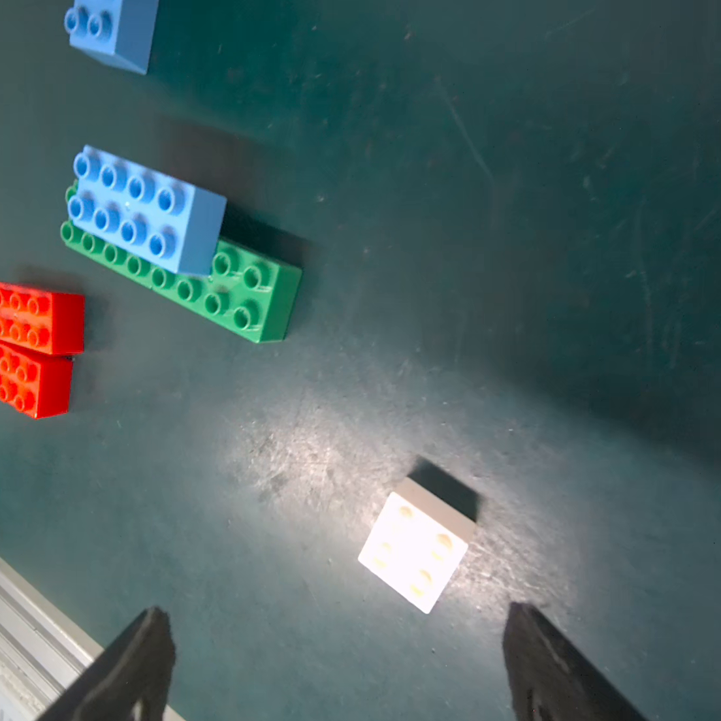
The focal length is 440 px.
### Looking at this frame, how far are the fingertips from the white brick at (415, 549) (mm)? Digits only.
78

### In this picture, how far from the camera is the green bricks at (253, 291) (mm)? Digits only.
185

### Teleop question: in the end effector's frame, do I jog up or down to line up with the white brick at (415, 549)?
down

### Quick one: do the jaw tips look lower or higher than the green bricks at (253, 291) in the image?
lower

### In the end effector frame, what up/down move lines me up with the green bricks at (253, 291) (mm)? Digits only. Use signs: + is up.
40

